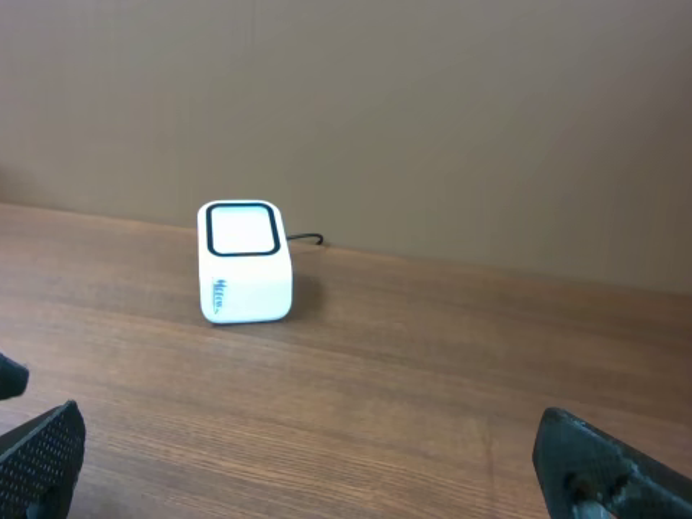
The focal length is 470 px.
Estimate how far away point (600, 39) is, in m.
0.485
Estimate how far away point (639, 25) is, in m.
0.473
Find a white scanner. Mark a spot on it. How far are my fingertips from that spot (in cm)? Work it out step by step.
Where the fingertips would meet: at (308, 429), depth ~ 9.5 cm
White scanner: at (245, 261), depth ~ 44.8 cm
Forward = object depth - fingertip depth = 44.8 - 9.5 = 35.3 cm
Right of the fingertips ~ -6.1 cm
Down from the fingertips ~ -3.1 cm
Total distance = sqrt(forward**2 + right**2 + down**2) = sqrt(35.3**2 + (-6.1)**2 + (-3.1)**2) = 36.0 cm
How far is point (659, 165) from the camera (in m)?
0.522
